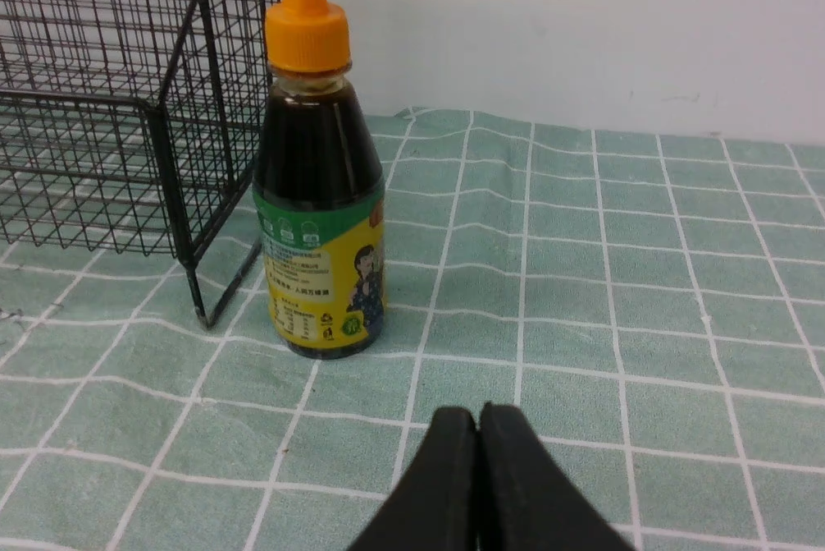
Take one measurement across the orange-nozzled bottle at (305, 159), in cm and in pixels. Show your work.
True span: about 5.1 cm
Edges: (257, 160), (379, 158)
Apparent span = sqrt((379 - 257)^2 + (160 - 158)^2) = 122 px
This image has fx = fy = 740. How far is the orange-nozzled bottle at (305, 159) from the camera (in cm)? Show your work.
Distance = focal length * true span / apparent span = 740 * 5.1 / 122 = 30.9 cm
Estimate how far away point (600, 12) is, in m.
0.521
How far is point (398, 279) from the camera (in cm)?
41.7
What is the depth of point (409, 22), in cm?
53.8
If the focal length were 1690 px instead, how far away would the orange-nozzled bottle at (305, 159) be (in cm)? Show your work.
Distance = focal length * true span / apparent span = 1690 * 5.1 / 122 = 70.6 cm
